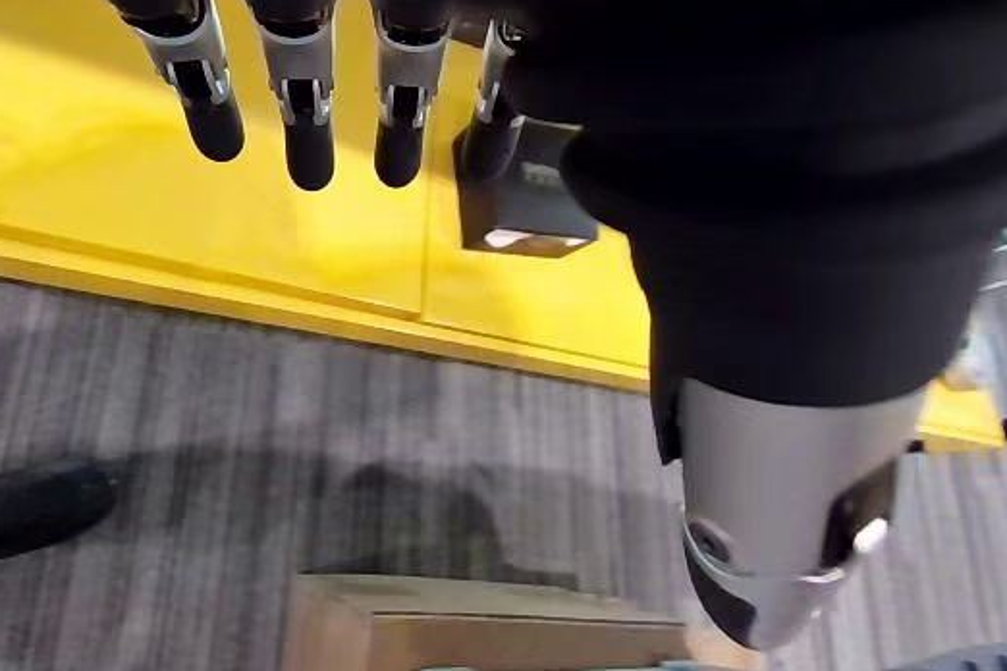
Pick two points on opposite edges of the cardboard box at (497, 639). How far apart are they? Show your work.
True size ≈ 33.7 cm
Edge pixels: (286, 639), (683, 639)
Apparent size = 683 − 286 = 397 px
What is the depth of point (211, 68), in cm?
14.3
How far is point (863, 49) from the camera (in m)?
0.046
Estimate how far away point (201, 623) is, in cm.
49.6
